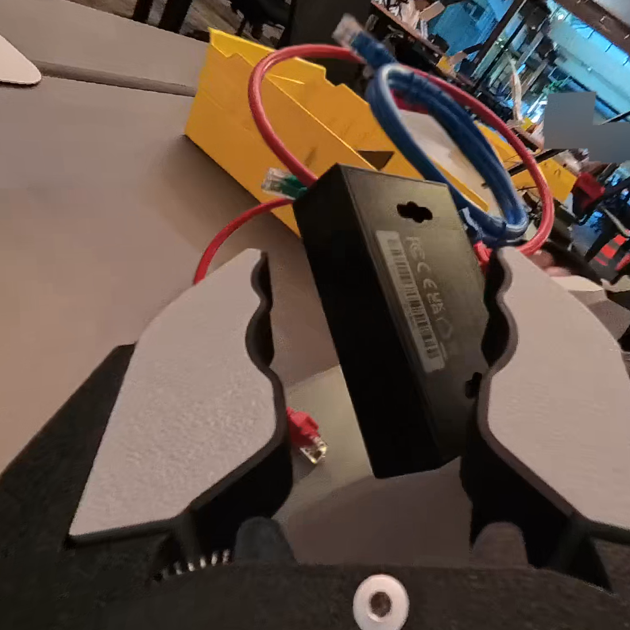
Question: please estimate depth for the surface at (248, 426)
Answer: Estimated at 7.8 centimetres.

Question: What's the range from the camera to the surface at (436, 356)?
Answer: Roughly 11.6 centimetres.

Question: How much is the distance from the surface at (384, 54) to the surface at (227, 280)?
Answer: Roughly 10.4 centimetres in a straight line.

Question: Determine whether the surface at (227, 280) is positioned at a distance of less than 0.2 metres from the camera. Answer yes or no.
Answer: yes

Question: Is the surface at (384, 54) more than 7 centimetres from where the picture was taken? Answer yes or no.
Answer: yes

